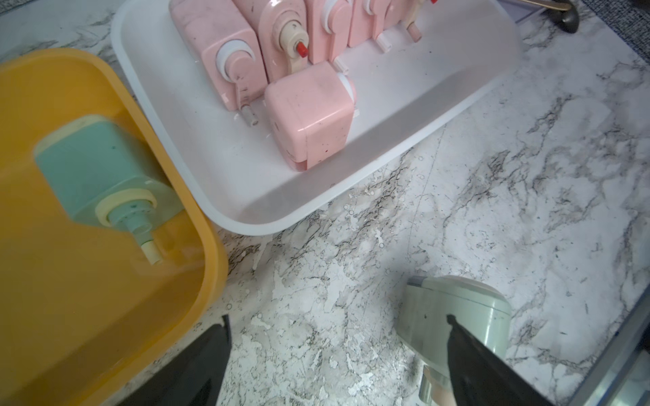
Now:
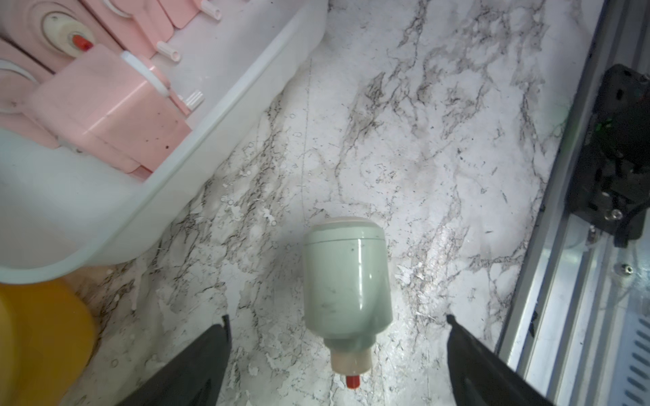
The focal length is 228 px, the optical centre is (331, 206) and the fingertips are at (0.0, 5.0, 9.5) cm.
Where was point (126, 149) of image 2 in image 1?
[310, 147]
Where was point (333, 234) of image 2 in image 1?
[471, 295]
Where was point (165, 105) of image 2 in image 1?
[349, 123]
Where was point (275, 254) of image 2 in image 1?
[375, 272]
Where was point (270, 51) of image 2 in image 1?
[448, 114]
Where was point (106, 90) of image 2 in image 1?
[324, 102]
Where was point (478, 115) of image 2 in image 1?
[582, 223]
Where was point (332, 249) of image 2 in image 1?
[469, 308]
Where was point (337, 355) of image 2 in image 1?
[443, 392]
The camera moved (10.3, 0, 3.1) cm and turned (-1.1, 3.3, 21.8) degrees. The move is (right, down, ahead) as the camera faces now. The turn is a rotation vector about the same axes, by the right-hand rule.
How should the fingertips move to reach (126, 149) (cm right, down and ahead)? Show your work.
Same point in image 1: (310, 147)
Lens distortion: small
With the camera's turn undone = (310, 147) rotated by (1.1, -3.3, -21.8) degrees = (275, 157)
Parallax in x = 275 - 126 = 149 px
Pixels from centre = 275 - 331 = -56 px
Depth = (focal length * move right - pixels from centre * move ahead) / parallax = (228 * 10.3 - (-56) * 3.1) / 149 = (2348.4 - (-173.6)) / 149 = 2522 / 149 = 16.9 cm
Right of the camera ≈ -15.3 cm
Down from the camera ≈ -4.0 cm
Offset = (right, down, depth) - fingertips = (-15.3, -4.0, 16.9) - (0.0, 5.0, 9.5) = (-15.3, -9.0, 7.4) cm
Between the fingers? no
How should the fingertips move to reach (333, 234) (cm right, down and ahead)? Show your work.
Same point in image 1: (471, 295)
Lens distortion: small
With the camera's turn undone = (471, 295) rotated by (1.1, -3.3, -21.8) degrees = (474, 234)
Parallax in x = 474 - 333 = 141 px
Pixels from centre = 474 - 331 = 143 px
Depth = (focal length * move right - pixels from centre * move ahead) / parallax = (228 * 10.3 - 143 * 3.1) / 141 = (2348.4 - 443.3) / 141 = 1905.1 / 141 = 13.5 cm
Right of the camera ≈ 0.1 cm
Down from the camera ≈ 1.5 cm
Offset = (right, down, depth) - fingertips = (0.1, 1.5, 13.5) - (0.0, 5.0, 9.5) = (0.1, -3.5, 4.0) cm
Between the fingers? no
